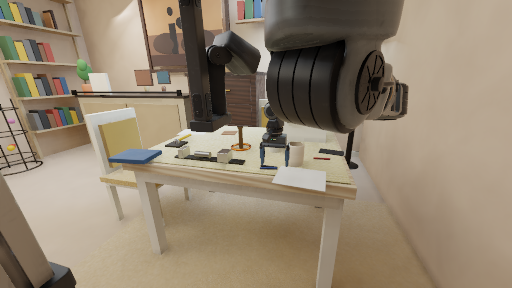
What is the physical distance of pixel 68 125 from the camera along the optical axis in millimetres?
3315

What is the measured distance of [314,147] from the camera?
4.115 feet

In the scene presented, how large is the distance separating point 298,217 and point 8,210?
1.751m

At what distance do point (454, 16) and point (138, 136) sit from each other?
247.9cm

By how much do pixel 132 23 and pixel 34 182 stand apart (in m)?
2.796

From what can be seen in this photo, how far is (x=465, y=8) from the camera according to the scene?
3.461 feet

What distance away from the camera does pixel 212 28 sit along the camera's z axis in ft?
9.573

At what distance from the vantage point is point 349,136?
8.492 feet

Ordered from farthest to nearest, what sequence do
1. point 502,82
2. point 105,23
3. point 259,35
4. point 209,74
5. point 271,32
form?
point 105,23
point 259,35
point 502,82
point 209,74
point 271,32

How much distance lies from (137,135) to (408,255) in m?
2.370

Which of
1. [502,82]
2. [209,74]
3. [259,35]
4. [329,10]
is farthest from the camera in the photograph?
[259,35]

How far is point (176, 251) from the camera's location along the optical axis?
4.528ft

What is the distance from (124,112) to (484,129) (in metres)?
2.382

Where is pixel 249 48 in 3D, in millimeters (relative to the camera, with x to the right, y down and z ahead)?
(-13, -194, 392)

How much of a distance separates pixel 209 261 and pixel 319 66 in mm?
1457

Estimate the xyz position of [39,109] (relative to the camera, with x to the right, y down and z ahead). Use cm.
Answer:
(-352.1, -56.1, 313.8)

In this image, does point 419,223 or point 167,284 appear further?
point 419,223

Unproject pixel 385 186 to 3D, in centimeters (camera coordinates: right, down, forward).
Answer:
(129.4, 42.5, 192.7)

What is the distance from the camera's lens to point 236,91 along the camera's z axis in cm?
225.7

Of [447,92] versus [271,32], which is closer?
[271,32]

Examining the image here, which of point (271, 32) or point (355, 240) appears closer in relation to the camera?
point (271, 32)

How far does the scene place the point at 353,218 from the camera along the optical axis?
1674mm

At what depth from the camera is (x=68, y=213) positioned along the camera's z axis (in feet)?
5.988
